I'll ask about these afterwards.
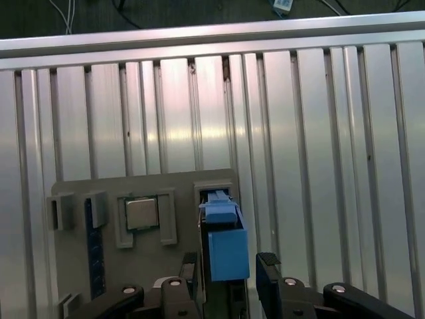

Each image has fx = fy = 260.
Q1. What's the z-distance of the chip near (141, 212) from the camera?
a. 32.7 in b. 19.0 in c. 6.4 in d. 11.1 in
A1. d

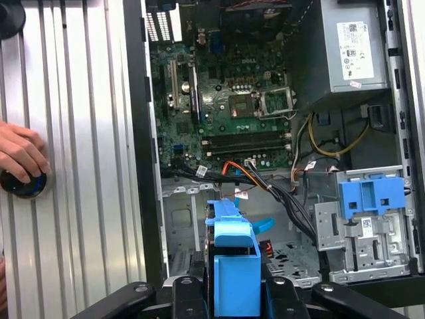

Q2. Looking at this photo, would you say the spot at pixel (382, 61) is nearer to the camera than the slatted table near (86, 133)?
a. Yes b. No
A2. a

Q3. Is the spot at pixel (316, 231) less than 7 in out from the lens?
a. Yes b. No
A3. b

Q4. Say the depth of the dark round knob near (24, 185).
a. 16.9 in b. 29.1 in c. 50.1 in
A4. a

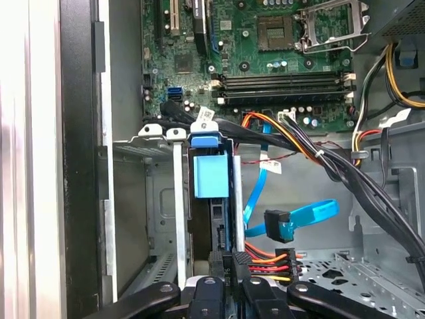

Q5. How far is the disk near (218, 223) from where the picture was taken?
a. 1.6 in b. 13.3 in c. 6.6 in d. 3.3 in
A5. c

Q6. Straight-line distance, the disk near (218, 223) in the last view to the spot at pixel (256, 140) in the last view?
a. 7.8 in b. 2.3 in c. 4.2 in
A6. c

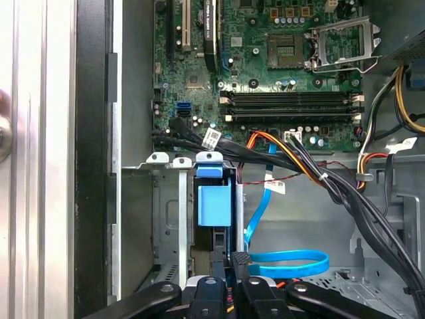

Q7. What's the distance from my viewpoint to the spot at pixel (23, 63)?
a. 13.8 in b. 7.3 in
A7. a

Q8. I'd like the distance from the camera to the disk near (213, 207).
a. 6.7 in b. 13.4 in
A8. a

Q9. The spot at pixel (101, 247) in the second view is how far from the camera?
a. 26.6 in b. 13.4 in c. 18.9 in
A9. c

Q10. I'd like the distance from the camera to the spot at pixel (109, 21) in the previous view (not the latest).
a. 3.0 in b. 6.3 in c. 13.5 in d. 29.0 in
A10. b

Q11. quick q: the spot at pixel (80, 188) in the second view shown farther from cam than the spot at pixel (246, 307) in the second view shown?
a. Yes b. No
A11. a

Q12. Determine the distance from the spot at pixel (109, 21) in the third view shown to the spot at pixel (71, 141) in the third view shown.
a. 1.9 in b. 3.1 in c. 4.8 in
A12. b

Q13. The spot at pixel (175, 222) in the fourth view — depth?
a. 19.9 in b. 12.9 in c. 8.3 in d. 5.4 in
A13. b

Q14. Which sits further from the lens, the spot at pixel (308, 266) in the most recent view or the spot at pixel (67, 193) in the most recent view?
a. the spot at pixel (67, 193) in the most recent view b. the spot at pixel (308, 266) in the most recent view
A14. a

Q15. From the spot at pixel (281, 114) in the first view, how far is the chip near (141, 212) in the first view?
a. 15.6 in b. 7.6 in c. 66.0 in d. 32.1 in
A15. b

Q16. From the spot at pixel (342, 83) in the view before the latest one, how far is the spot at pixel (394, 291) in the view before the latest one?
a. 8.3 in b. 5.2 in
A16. a

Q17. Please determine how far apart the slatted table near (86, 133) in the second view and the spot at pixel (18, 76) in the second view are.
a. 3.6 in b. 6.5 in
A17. b

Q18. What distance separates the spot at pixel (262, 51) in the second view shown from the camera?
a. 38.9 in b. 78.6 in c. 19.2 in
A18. c

